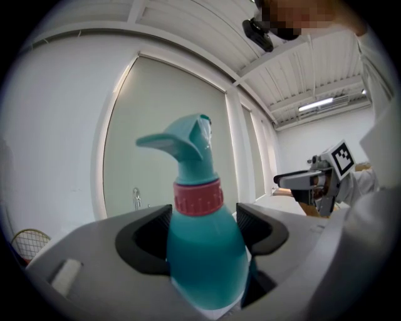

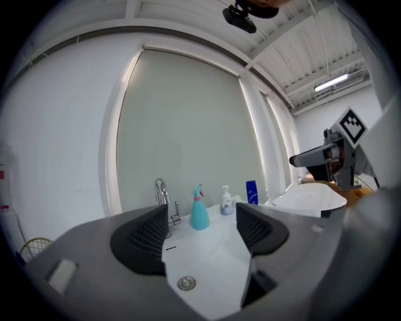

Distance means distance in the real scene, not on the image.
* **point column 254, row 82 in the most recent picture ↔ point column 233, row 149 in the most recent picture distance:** 1.4 m
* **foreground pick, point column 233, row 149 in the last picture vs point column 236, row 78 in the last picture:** point column 233, row 149 in the last picture
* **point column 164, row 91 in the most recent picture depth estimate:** 0.7 m
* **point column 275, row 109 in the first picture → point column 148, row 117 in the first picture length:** 3.2 m
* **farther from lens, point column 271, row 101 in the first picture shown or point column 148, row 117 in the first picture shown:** point column 271, row 101 in the first picture shown
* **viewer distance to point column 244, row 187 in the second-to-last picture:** 1.2 m
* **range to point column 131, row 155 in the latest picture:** 0.5 m
